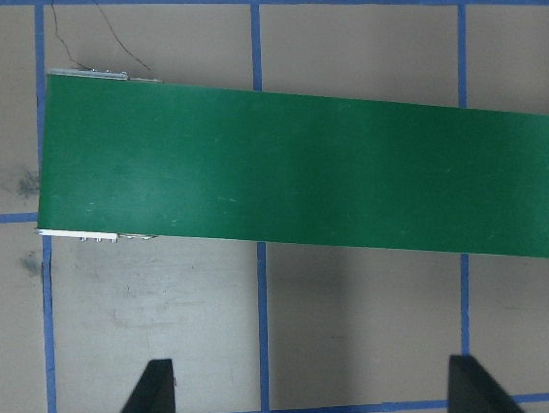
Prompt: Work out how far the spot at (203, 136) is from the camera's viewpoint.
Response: Maybe 44.4 cm.

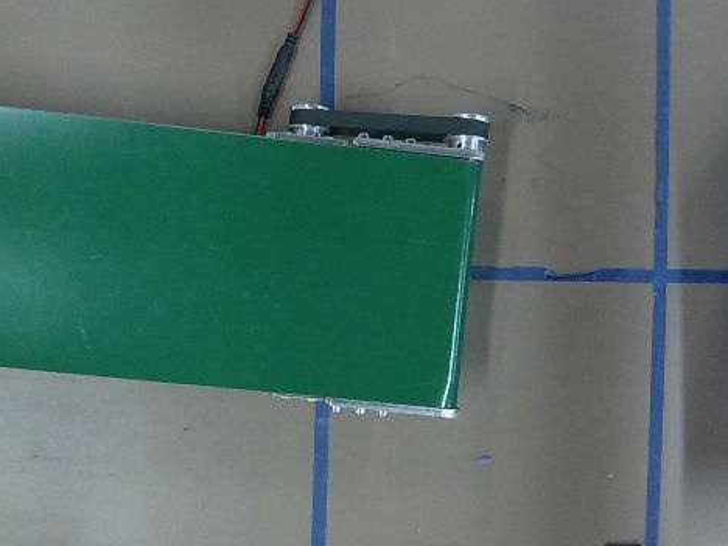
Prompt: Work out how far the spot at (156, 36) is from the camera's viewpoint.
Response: Maybe 48.6 cm.

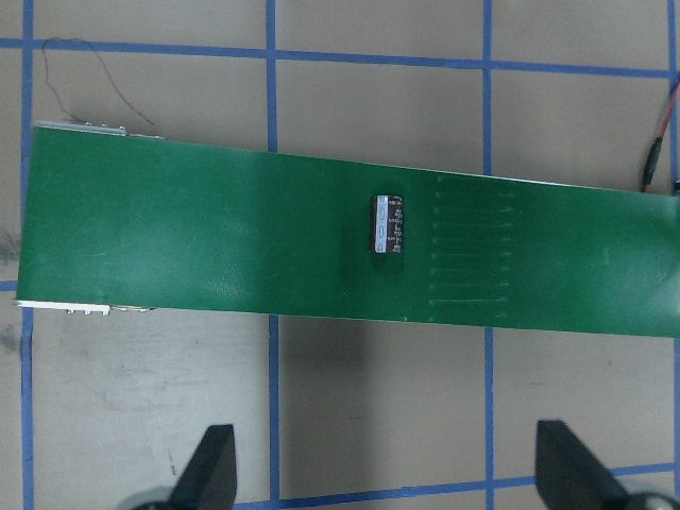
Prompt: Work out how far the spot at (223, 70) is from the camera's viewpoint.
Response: Maybe 52.1 cm.

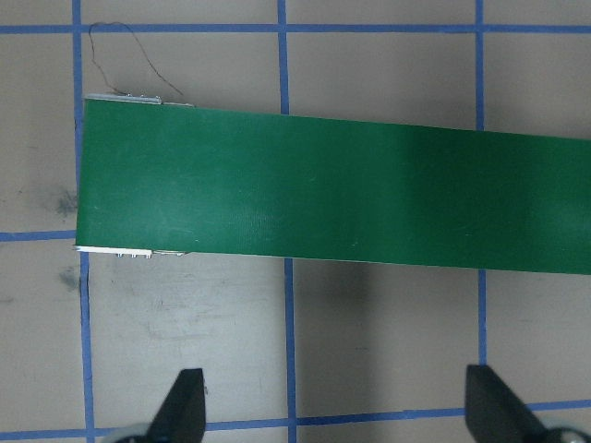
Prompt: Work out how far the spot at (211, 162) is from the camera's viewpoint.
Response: Maybe 44.4 cm.

